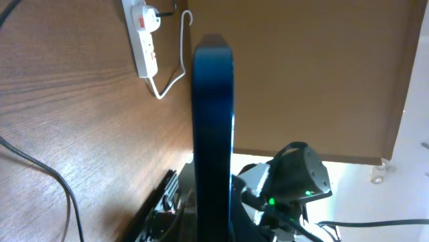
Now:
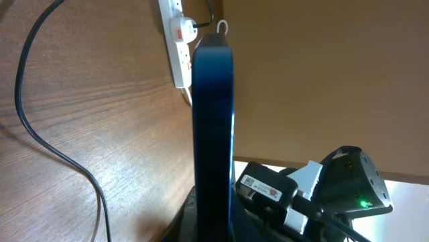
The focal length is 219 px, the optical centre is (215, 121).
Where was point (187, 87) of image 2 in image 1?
[151, 77]
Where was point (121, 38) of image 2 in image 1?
[78, 24]
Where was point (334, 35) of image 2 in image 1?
[292, 30]
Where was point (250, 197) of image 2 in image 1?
hidden
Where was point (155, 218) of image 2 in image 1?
[121, 208]
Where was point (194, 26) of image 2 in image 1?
[156, 15]
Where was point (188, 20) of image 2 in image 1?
[151, 9]
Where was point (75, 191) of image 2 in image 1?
[32, 182]
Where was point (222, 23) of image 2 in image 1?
[187, 14]
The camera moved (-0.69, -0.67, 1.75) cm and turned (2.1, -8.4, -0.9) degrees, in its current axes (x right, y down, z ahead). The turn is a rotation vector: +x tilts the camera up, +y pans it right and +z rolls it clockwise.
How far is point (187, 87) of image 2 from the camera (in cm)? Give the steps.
Same point in image 1: (151, 77)
Lens distortion: small
Without the rotation = (151, 77) rotated by (-2.1, 8.4, 0.9) degrees = (186, 86)
Disparity in x = 186 - 187 = -1 px, too small to triangulate
Estimated depth ≈ 53.5 cm
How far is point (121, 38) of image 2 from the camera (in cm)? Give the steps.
Same point in image 1: (78, 24)
Lens distortion: small
Without the rotation = (78, 24) rotated by (-2.1, 8.4, 0.9) degrees = (122, 38)
Disparity in x = 122 - 121 = 1 px, too small to triangulate
Estimated depth ≈ 35.1 cm
